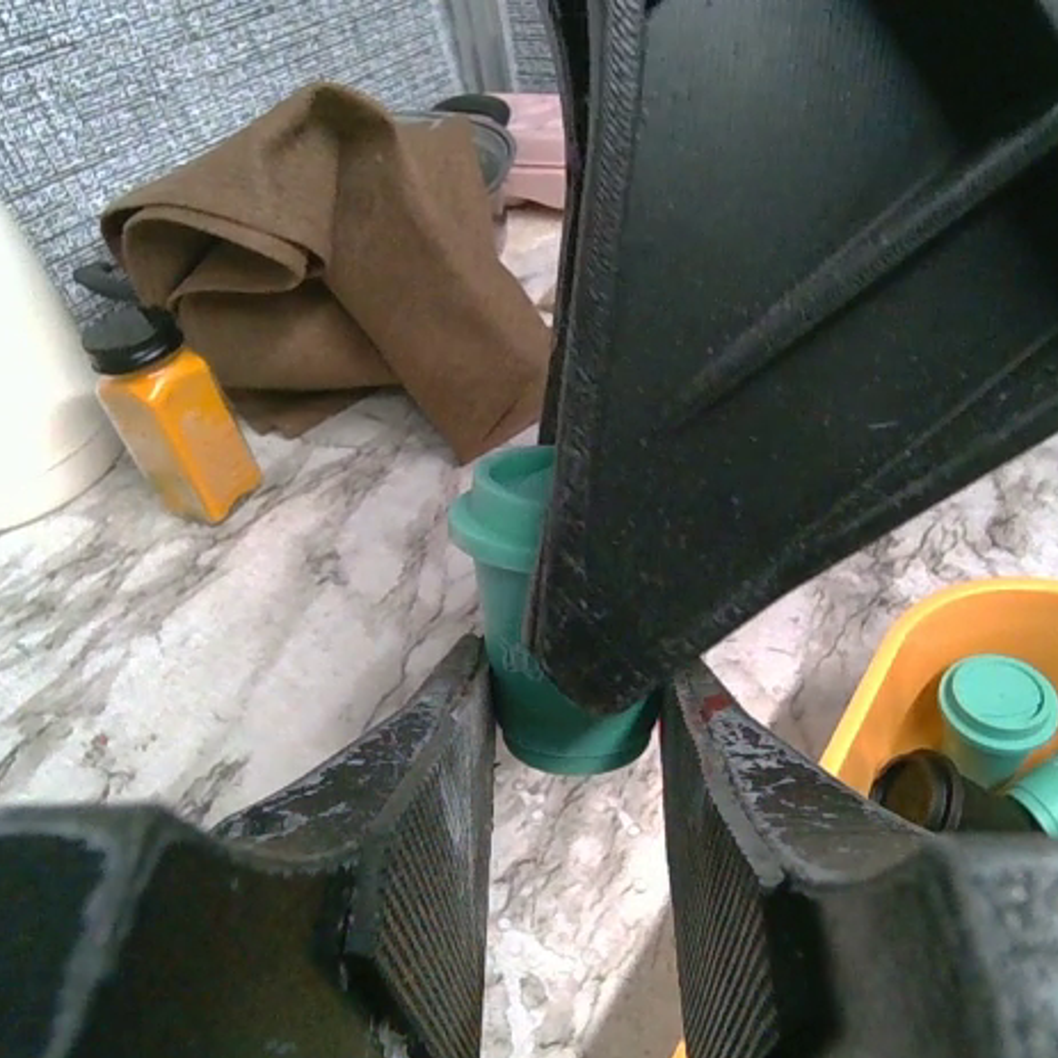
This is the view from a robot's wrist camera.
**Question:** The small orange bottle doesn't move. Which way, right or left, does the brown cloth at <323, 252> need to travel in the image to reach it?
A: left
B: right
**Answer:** A

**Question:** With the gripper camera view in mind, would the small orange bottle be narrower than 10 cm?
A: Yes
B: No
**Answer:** A

